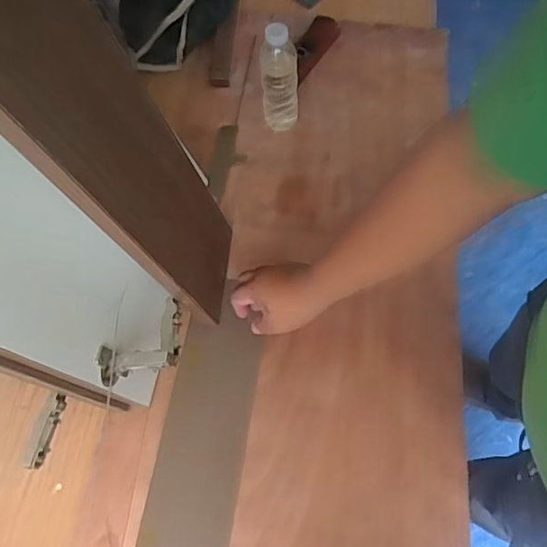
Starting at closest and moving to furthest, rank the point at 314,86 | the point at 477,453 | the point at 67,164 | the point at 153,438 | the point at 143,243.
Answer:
the point at 67,164, the point at 143,243, the point at 153,438, the point at 314,86, the point at 477,453

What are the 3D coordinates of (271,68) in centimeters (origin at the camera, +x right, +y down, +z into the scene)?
(-0.1, -30.5, 74.0)

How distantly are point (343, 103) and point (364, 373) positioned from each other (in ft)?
1.502

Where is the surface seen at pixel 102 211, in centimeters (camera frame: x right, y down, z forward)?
(-14.5, -5.5, 45.3)

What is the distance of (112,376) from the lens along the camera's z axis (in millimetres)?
602

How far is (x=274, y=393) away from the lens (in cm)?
69.0

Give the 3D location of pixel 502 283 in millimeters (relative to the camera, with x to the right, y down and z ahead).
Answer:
(632, 25, 1367)

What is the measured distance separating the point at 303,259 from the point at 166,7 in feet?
1.739

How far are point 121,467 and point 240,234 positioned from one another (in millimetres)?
344

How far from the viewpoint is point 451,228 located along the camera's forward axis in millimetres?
439

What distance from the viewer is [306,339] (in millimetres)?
703

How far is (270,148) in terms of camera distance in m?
0.833

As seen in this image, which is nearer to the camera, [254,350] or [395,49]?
[254,350]

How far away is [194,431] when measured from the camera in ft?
2.190

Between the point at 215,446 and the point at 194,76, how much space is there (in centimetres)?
60.9

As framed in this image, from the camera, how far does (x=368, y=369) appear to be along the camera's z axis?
2.262 ft

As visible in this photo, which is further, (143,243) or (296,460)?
(296,460)

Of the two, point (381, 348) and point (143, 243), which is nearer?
point (143, 243)

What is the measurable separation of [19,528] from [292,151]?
617 mm

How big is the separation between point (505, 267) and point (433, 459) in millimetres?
887

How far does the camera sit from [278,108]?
0.812 metres

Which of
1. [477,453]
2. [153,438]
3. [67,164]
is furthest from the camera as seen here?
[477,453]

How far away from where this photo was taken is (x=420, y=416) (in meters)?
0.666
